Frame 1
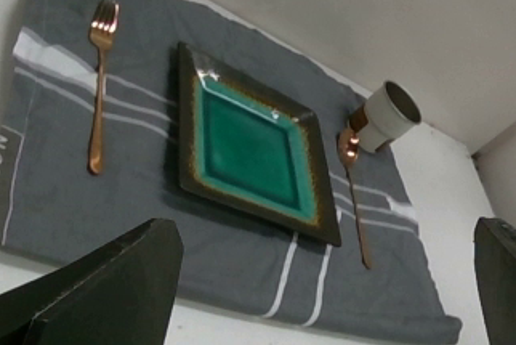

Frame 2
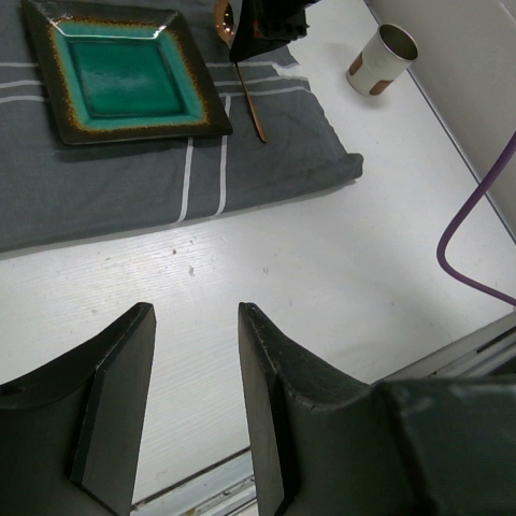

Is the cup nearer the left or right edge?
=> Right.
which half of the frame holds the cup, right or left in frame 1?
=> Right.
